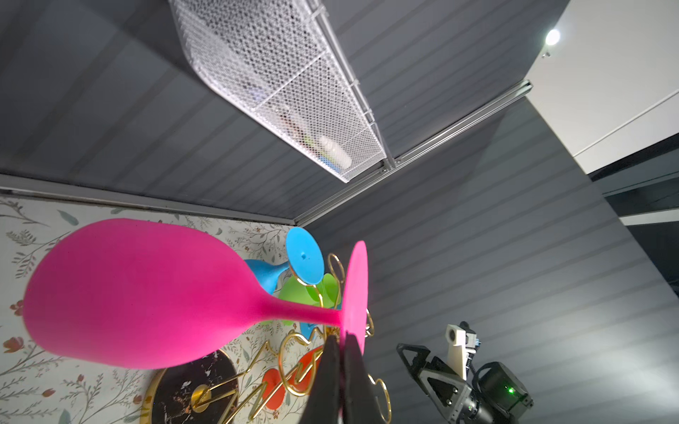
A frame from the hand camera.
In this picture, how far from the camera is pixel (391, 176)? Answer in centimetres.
93.0
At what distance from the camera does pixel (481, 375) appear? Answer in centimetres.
50.4
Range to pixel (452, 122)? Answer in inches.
33.0
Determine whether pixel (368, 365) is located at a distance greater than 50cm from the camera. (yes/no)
Yes
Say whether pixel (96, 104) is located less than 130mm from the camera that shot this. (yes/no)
No
